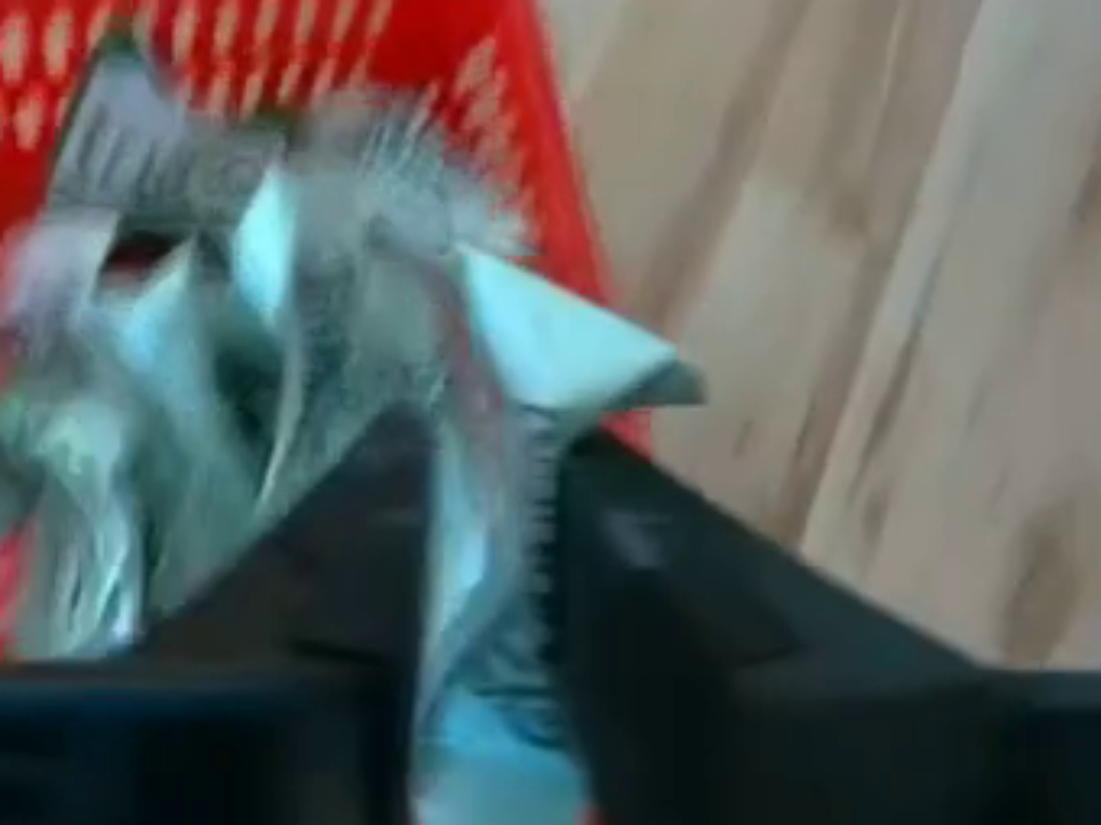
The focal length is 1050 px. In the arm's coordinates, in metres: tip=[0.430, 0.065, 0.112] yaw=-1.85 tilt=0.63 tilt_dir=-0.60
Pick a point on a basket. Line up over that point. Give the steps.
Basket: at (432, 8)
Spot straight below the gripper: (330, 501)
Offset right in the picture: about 0.008 m
Offset up in the picture: about 0.082 m
Picture right, in the arm's axes = (cos(yaw), sin(yaw)) = (cos(-1.85), sin(-1.85)) = (-0.276, -0.961)
Picture up, in the arm's axes = (-sin(yaw), cos(yaw)) = (0.961, -0.276)
Move = offset right * picture right + offset up * picture up = 0.008 * (-0.276, -0.961) + 0.082 * (0.961, -0.276) = (0.077, -0.030) m
New position = tip + move = (0.430, 0.065) + (0.077, -0.030) = (0.507, 0.035) m
Length of the move = sqrt(0.077^2 + (-0.030)^2) = 0.083 m
Lined up before moving (within 0.02 m)? 0.083 >= 0.02, so no
